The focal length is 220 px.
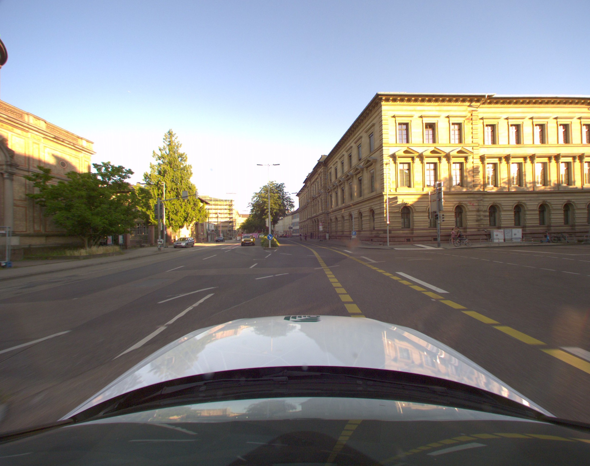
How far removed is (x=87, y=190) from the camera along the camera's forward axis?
18.8 meters

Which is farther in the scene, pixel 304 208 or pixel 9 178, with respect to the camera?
pixel 304 208

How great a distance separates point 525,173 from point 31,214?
47.2 m

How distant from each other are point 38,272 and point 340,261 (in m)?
14.9

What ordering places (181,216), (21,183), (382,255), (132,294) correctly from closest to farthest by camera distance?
(132,294)
(382,255)
(21,183)
(181,216)

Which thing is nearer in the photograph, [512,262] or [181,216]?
[512,262]

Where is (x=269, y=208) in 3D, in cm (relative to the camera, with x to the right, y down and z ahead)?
(-444, -341, 3311)

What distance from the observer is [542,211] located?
26559 mm

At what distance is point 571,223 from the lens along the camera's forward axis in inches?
1031

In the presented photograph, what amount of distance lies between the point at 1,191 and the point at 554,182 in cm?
5095

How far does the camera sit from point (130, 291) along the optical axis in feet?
20.7

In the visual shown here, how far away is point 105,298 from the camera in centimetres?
563

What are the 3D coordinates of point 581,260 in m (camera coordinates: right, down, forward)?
(13.80, 1.41, 10.78)

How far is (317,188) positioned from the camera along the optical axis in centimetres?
5304

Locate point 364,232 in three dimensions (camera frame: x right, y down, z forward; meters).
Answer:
(8.66, 0.11, 29.24)

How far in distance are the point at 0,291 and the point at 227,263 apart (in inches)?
298

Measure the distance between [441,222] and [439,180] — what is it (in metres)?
6.14

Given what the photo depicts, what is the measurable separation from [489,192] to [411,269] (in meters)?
24.1

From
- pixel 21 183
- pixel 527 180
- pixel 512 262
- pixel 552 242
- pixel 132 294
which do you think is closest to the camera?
pixel 132 294

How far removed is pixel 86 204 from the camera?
17.9 m

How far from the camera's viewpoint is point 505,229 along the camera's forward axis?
81.2 feet

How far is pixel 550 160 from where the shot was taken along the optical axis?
25798 millimetres

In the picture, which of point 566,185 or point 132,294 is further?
point 566,185
